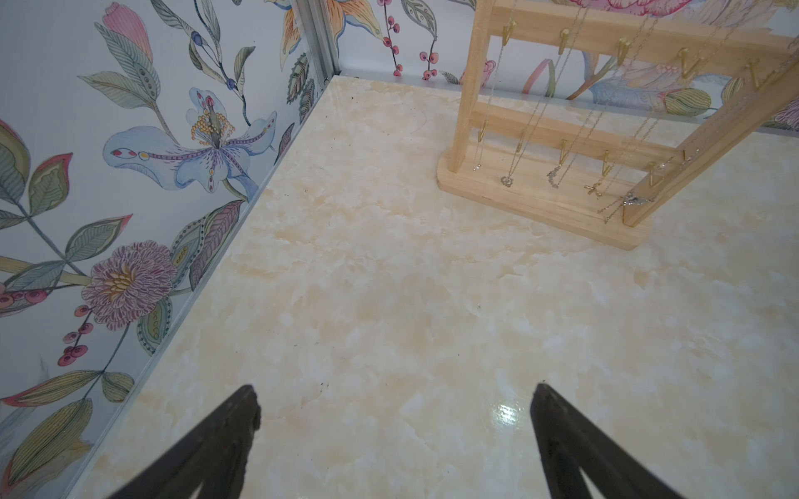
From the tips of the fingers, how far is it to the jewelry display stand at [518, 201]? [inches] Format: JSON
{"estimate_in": 12.4}
